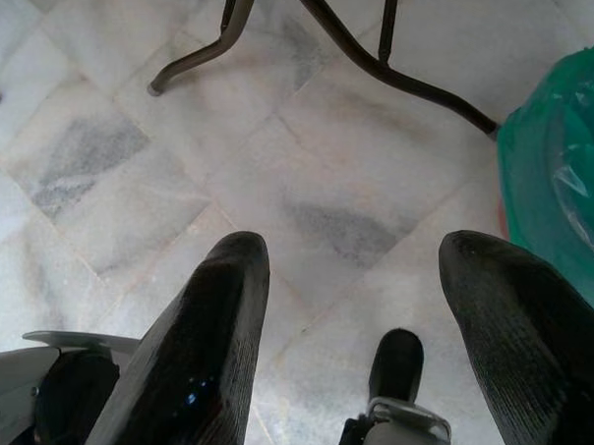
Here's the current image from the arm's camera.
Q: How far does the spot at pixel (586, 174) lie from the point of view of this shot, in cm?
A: 36
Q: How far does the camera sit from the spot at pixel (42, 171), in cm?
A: 82
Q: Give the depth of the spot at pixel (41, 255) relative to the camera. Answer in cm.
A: 78
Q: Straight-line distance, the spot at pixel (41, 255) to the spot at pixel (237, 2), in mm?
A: 608
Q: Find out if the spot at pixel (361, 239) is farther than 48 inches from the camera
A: Nope
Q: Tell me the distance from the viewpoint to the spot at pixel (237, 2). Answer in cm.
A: 51
